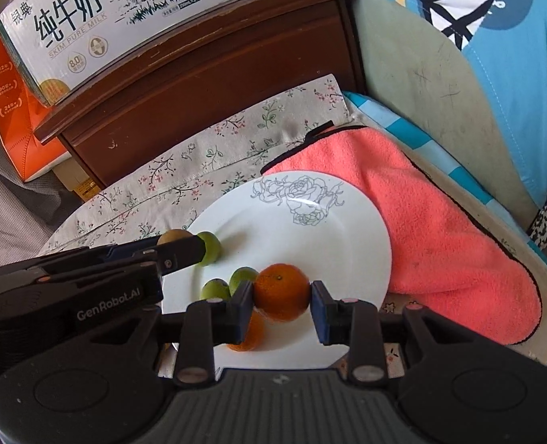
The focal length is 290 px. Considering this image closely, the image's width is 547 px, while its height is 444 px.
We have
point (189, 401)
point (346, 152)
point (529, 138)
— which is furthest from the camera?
point (346, 152)

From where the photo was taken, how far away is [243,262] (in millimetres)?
262

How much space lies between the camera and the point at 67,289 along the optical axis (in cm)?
10.0

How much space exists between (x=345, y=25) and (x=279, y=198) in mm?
271

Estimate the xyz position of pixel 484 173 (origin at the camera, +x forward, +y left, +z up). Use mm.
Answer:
(234, -204, 46)

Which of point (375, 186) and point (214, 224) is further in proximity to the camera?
point (214, 224)

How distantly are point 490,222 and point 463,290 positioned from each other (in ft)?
0.304

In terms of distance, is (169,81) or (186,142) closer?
(169,81)

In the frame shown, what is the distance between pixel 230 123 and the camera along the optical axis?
37.5 cm

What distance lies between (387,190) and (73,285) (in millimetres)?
229

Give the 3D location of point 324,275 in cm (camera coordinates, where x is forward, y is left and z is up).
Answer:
(22.5, -3.9, -4.1)

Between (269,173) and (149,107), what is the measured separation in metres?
0.199

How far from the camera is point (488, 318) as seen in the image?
14.7 centimetres

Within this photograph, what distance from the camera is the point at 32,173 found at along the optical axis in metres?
0.438

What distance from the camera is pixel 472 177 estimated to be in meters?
0.254

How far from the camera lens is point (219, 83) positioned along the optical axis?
1.182 ft

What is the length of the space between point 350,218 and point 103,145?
357 mm

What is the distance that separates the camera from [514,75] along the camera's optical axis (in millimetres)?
141

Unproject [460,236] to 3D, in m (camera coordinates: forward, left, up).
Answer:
(0.189, -0.137, -0.011)

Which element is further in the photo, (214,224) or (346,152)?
(214,224)

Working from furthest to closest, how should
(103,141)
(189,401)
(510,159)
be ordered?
(103,141) > (510,159) > (189,401)

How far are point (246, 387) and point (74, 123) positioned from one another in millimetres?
430

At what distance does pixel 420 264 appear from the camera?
0.632ft
